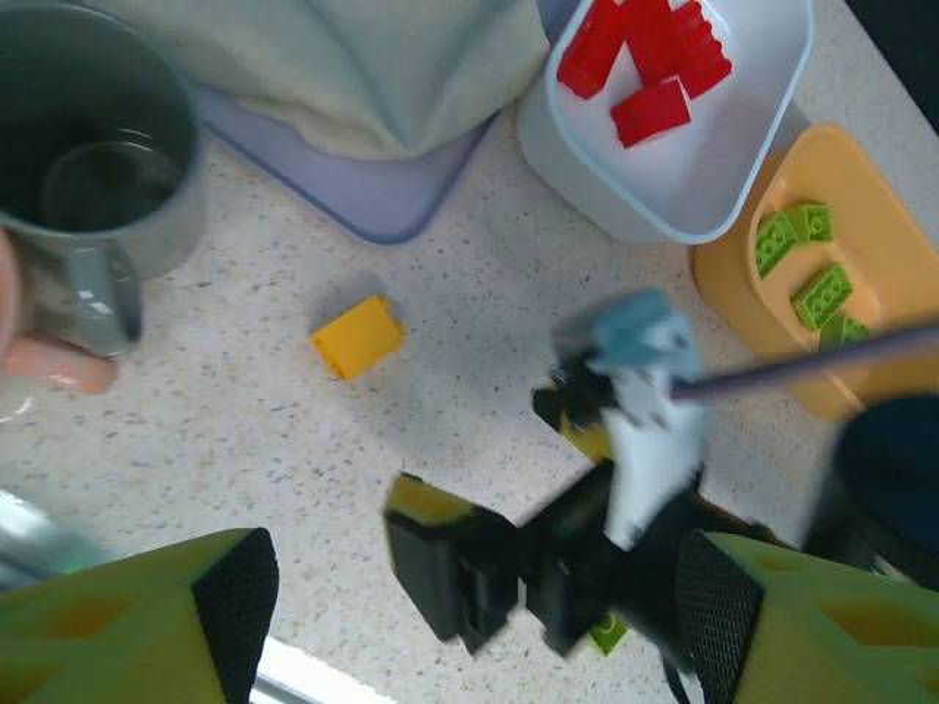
In which lateral direction, left or right, does the pink mug located at (34, 355) sit relative to the gripper?
Answer:
left
How far ahead, along the approach direction, is the grey mug located at (103, 132) from the gripper fingers, in m? Leave out the unit.
Answer:
0.223
Which vertical way does the arm shift, in its camera's picture, to aim straight at the grey mug located at (103, 132)?
Answer:
up
How much left-right adjustment before the fingers are lined up with the grey mug located at (103, 132), in m? Leave out the unit. Positive means right.
Answer:
-0.184
What's the camera's distance to the pink mug located at (34, 355), in m? Leave out the unit.
Answer:
0.215
